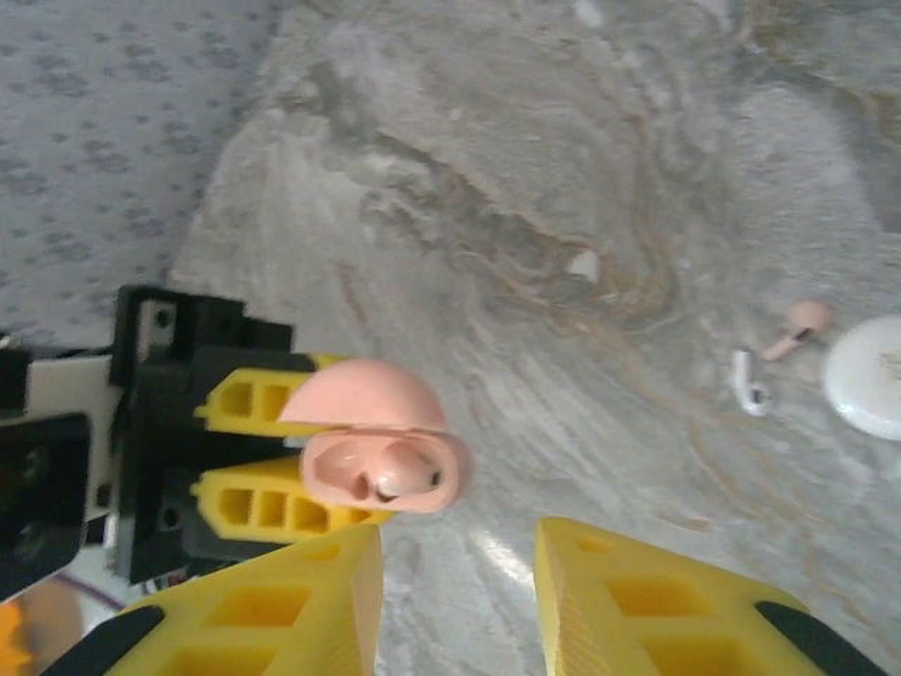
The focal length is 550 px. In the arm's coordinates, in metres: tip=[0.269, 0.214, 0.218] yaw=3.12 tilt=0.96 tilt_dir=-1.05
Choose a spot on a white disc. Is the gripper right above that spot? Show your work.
White disc: at (866, 375)
Spot straight below the gripper: (728, 532)
Offset right in the picture ≈ 0.065 m
Offset up in the picture ≈ 0.057 m
Picture right, in the arm's axes = (cos(yaw), sin(yaw)) = (cos(3.12), sin(3.12)) = (-1.000, 0.022)
Picture up, in the arm's axes = (-sin(yaw), cos(yaw)) = (-0.022, -1.000)
Move = offset right × picture right + offset up × picture up = 0.065 × (-1.000, 0.022) + 0.057 × (-0.022, -1.000) = (-0.066, -0.056) m
Target = tip + move = (0.269, 0.214) + (-0.066, -0.056) = (0.203, 0.158) m
Length of the move = √((-0.066)² + (-0.056)²) = 0.087 m
Lined up (within 0.02 m)? 0.087 ≥ 0.02, so no
